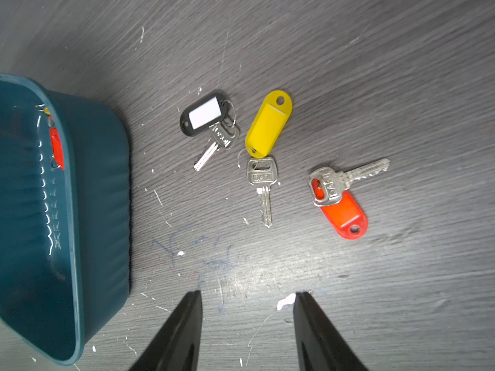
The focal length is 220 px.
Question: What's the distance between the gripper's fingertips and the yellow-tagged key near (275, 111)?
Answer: 11.6cm

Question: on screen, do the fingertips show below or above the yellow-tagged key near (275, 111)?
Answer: below

